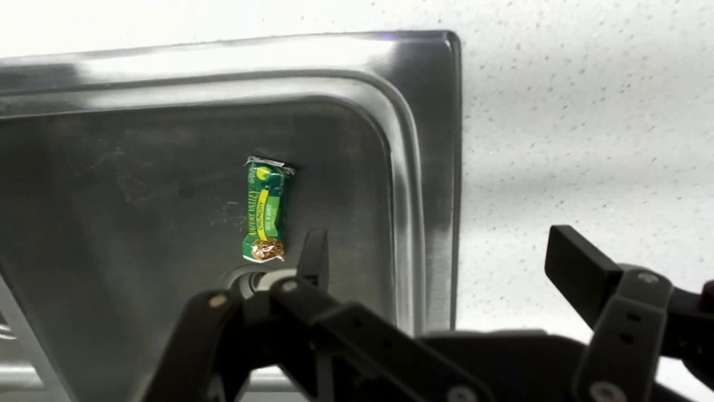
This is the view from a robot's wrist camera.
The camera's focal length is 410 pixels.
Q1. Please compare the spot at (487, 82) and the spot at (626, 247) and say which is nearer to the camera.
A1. the spot at (487, 82)

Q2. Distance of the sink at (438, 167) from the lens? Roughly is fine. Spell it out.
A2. twenty-nine centimetres

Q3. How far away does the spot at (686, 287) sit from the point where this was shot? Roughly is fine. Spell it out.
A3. thirty-three centimetres

